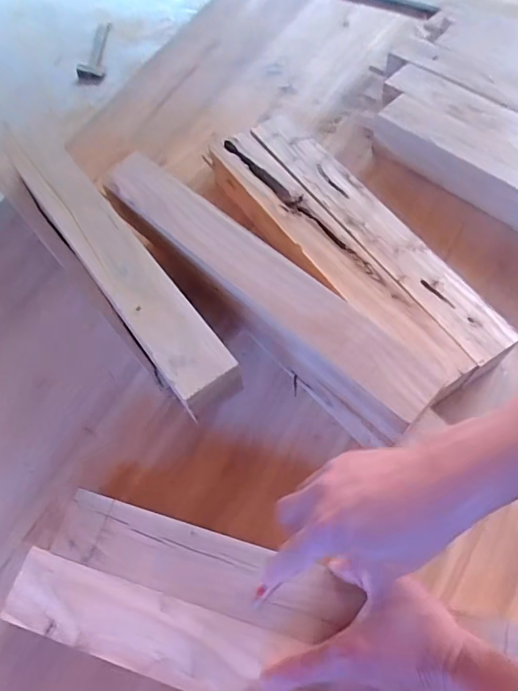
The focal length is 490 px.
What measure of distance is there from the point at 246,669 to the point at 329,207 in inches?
18.73

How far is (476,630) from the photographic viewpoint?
0.388 meters

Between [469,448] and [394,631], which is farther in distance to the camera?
[394,631]

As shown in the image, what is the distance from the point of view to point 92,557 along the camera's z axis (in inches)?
16.90

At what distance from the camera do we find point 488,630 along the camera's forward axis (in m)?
0.387

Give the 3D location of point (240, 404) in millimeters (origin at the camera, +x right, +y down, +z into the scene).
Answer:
(-20, 66, 551)

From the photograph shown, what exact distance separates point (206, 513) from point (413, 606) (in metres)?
0.208

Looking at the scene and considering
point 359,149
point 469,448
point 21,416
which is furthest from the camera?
point 359,149

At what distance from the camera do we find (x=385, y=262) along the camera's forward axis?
54.8 cm

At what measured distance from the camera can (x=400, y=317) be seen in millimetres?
522

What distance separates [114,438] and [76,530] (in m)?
0.116

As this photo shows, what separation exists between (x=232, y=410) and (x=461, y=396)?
24.8 centimetres

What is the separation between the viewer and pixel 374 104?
68.1 centimetres

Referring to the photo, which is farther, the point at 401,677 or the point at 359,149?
the point at 359,149

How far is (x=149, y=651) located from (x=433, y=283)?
0.444 metres

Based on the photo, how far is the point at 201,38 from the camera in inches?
32.17

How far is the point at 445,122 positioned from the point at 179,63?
0.470 meters

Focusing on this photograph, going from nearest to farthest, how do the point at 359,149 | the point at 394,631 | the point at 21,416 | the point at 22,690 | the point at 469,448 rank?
the point at 469,448 < the point at 394,631 < the point at 22,690 < the point at 21,416 < the point at 359,149

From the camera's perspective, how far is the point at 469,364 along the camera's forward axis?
1.605 feet

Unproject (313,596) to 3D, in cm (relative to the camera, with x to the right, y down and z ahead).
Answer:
(4.5, 20.7, 40.4)

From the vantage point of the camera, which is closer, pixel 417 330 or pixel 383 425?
pixel 383 425

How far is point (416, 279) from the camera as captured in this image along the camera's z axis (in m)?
0.538

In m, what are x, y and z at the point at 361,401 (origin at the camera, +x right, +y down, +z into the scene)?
(0.095, 0.052, 0.453)
